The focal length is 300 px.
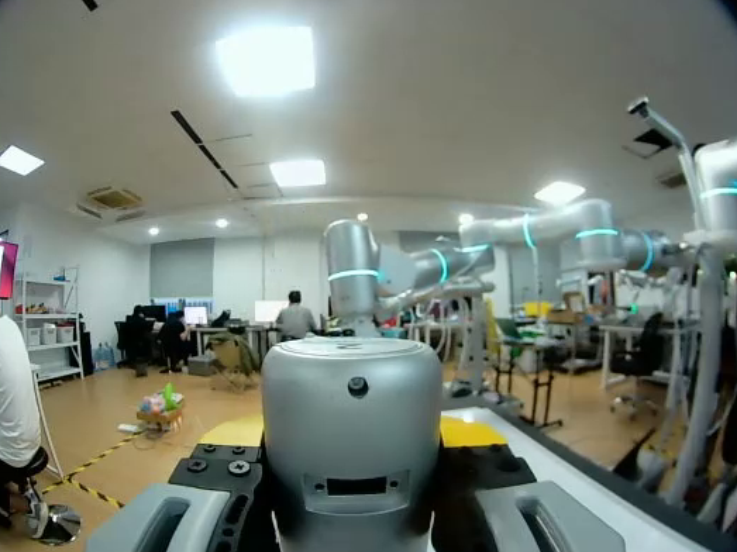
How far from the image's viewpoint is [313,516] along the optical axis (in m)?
0.061

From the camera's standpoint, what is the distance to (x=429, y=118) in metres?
2.351

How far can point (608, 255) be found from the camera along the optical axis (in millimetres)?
564

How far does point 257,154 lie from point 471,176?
8.388 ft

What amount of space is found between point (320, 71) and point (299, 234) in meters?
3.704

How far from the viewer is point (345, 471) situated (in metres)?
0.064

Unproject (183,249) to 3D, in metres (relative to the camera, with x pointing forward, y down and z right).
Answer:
(4.884, -0.535, -3.490)

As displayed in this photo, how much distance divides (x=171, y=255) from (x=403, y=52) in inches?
207.65

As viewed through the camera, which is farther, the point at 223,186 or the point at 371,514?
the point at 223,186

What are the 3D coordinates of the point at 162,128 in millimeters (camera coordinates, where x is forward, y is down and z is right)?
(1903, -1313, -1760)

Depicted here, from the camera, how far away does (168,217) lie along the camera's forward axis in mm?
3830

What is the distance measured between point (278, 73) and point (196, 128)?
3.340 ft

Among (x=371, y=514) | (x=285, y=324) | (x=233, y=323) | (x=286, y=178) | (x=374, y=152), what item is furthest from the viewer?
(x=233, y=323)

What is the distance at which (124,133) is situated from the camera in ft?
5.711

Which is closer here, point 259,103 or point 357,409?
point 357,409

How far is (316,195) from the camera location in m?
4.029

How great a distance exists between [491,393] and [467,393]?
23.2 cm

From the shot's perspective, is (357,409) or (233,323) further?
(233,323)

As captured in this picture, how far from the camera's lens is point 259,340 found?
15.273 feet

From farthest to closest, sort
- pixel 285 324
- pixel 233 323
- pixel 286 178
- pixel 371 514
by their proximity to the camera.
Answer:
pixel 233 323, pixel 285 324, pixel 286 178, pixel 371 514

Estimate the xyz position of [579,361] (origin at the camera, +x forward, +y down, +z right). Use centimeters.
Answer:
(339.3, 118.0, 306.7)

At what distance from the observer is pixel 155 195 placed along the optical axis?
316.3 centimetres

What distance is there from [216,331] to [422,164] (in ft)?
13.050
